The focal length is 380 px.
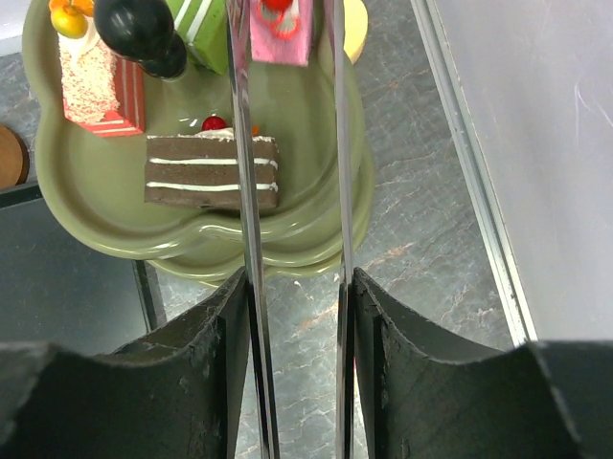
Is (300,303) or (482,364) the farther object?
(300,303)

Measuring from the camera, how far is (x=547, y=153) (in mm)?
373

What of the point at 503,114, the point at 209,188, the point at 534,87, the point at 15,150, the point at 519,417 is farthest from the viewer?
the point at 15,150

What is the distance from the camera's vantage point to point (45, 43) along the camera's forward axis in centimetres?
20.9

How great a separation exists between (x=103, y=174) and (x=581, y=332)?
0.468m

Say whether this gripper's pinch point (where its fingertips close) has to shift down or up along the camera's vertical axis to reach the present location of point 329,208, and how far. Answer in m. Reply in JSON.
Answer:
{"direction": "up", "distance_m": 0.029}

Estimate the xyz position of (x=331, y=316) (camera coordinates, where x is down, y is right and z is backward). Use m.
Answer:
(0.103, 0.032, -0.450)

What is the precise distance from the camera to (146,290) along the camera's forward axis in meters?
0.454

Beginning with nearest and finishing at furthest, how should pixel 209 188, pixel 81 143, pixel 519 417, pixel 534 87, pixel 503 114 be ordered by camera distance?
pixel 519 417, pixel 209 188, pixel 81 143, pixel 534 87, pixel 503 114

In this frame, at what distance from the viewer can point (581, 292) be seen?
14.86 inches

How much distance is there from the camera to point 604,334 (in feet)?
1.192

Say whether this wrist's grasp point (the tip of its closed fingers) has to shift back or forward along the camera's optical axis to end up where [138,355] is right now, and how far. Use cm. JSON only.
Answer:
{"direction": "back", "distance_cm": 8.0}

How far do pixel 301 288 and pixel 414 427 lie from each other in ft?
1.285

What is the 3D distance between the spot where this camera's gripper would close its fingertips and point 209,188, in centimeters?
6.8

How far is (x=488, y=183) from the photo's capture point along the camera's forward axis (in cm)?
47.6

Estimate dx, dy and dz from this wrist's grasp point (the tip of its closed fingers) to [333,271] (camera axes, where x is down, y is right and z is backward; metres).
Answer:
(0.031, 0.037, -0.305)

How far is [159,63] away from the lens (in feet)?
0.528

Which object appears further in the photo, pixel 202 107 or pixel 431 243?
pixel 431 243

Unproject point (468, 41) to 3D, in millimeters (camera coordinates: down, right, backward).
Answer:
(-230, 199, -450)

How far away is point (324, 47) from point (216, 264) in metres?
0.188

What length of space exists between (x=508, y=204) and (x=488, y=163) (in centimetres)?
5.9

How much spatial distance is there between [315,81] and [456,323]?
0.358m

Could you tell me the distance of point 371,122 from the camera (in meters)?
0.469

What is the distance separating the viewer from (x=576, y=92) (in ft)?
1.048

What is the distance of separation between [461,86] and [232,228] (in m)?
0.422

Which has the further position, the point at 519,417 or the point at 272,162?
the point at 272,162

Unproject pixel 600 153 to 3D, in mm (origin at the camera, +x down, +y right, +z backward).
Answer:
(-65, 248, -312)
